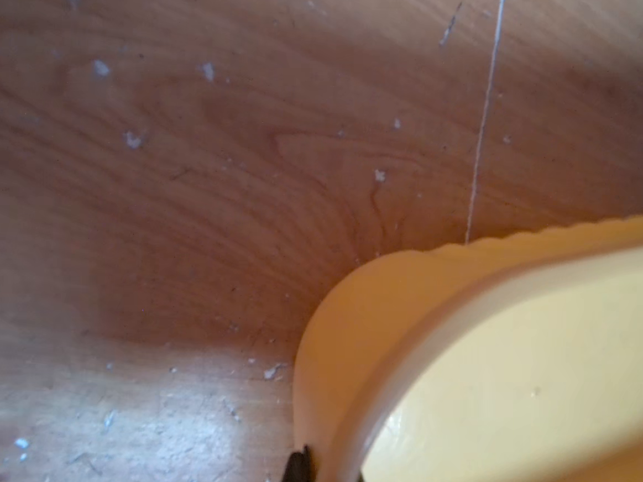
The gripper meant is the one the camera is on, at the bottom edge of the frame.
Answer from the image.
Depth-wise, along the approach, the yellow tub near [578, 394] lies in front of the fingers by 0.076 m.
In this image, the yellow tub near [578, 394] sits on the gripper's right.
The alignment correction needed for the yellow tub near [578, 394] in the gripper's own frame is 0.128 m to the right and 0.053 m down.
